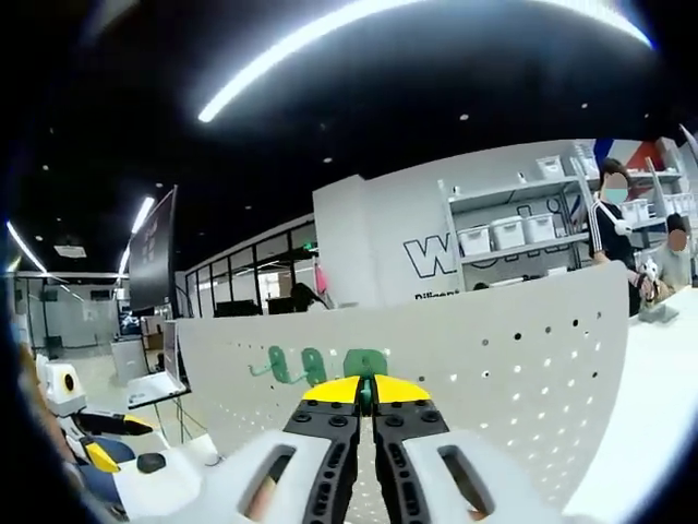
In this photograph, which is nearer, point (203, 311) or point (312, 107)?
point (312, 107)

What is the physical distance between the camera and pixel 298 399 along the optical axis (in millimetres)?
220

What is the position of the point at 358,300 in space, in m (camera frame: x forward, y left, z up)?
(2.697, 0.048, -0.381)

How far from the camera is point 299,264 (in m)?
3.947

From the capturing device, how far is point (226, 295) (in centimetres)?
468.5

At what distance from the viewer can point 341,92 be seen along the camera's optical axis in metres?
1.608

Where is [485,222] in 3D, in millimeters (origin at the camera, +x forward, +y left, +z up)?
(2277, -1376, 514)

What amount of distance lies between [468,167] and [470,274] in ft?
4.296

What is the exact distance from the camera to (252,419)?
263 mm

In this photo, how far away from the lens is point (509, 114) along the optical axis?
172.2cm

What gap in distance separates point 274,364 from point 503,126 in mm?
3000

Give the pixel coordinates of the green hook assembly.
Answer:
(317,366)

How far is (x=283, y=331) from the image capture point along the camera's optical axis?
227 millimetres

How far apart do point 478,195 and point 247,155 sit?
8.204 feet

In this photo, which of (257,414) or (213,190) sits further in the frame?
(213,190)

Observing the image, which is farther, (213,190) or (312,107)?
(213,190)

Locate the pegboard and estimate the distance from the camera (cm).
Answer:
[514,360], 13.5 cm

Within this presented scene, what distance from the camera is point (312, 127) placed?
200.9 centimetres

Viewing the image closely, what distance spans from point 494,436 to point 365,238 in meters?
2.644
